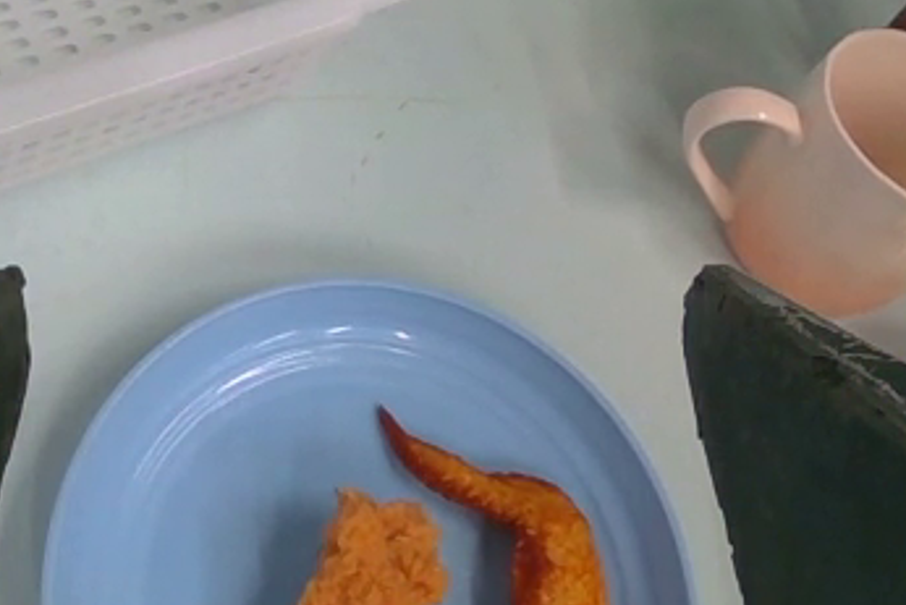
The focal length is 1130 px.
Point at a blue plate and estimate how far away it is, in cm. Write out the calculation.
Location: (231, 438)
Opposite edges: (51, 531), (676, 531)
Apparent span = 676 - 51 = 625 px
Physical span ~ 19.5 cm
Depth = focal length * physical span / apparent span = 1130 * 19.5 / 625 = 35.3 cm
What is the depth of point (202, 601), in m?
0.335
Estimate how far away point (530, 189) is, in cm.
46.1
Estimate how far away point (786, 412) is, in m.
0.114
